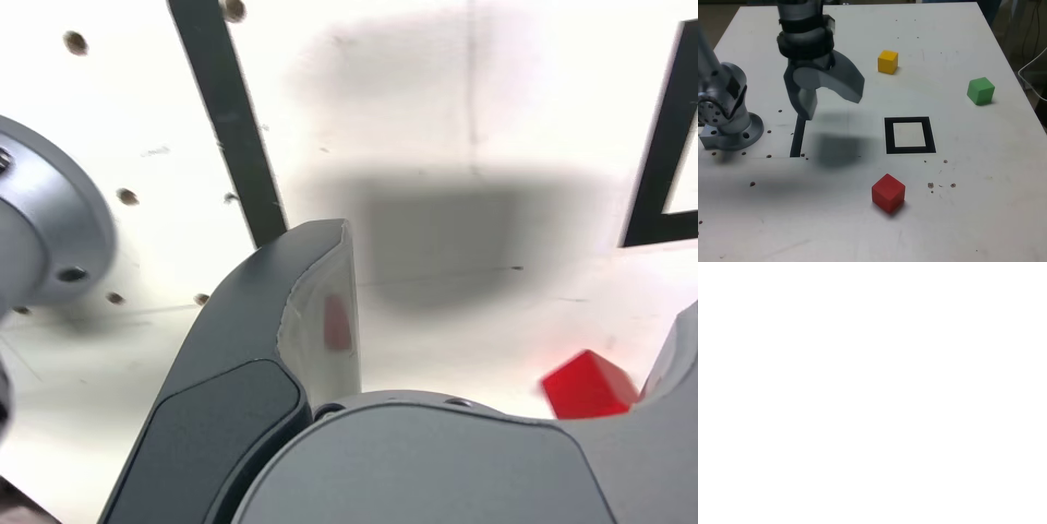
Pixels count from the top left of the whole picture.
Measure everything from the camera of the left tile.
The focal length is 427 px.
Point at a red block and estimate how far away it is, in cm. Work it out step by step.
Position in the image: (588, 384)
Opposite edges: (554, 413), (623, 369)
Size in the image = √((623 − 554)² + (413 − 369)²) = 82 px
Physical size ≈ 5.3 cm
Depth = focal length × physical size ÷ size in the image = 427 × 5.3 ÷ 82 = 27.6 cm
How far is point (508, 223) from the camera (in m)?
0.214
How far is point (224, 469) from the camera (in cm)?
6.1
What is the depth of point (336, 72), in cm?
17.1
